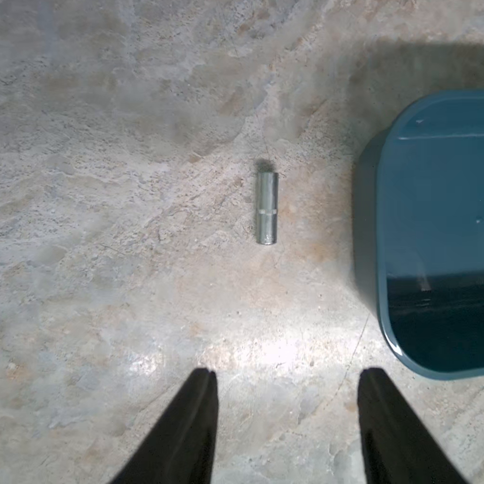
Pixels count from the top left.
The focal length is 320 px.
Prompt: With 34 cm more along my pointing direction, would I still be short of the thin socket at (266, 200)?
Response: no

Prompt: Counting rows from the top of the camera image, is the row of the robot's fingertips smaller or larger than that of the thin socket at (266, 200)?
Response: The row number is larger for the robot's fingertips.

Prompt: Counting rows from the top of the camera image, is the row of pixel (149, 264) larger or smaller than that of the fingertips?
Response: The row number is smaller for pixel (149, 264).

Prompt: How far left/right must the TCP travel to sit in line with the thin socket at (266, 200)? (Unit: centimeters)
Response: 1.5 cm left, more or less.

